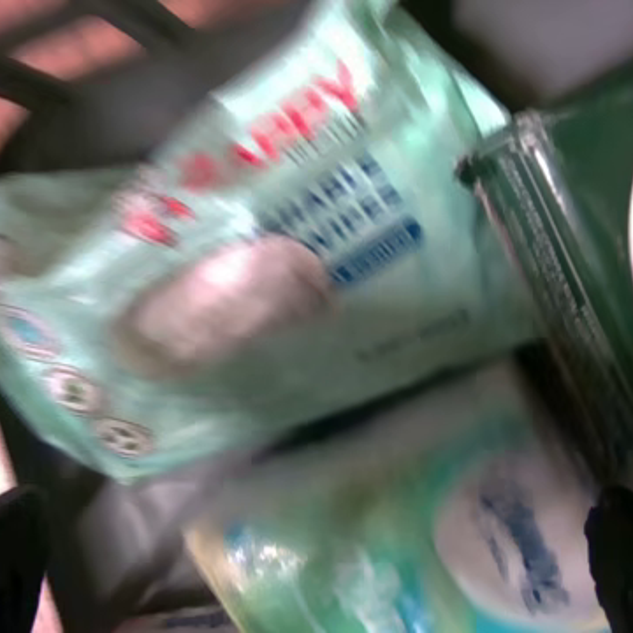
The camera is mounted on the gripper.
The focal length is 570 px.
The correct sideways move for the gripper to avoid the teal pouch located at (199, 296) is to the right.
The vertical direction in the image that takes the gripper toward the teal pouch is up.
